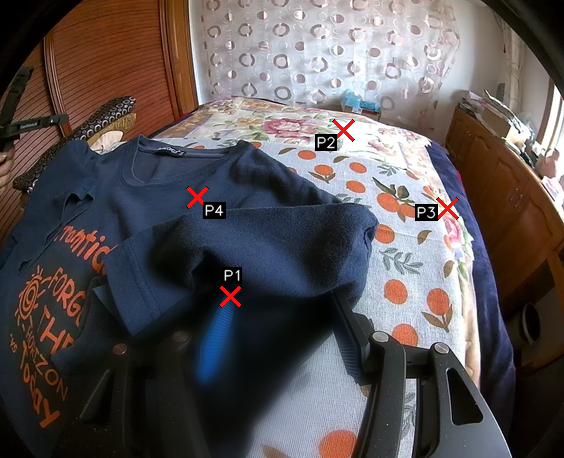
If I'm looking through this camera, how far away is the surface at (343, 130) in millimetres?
913
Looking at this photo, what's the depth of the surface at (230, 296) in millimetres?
116
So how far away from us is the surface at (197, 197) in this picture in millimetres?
178
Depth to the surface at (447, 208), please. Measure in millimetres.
595
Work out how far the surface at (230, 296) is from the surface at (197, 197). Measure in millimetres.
102
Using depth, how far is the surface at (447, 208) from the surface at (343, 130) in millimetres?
587
